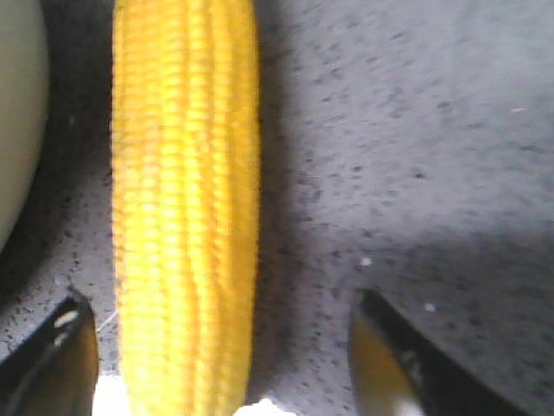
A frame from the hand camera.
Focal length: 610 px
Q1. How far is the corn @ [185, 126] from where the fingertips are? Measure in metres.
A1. From the end effector fingertips to the corn @ [185, 126] it is 0.085 metres.

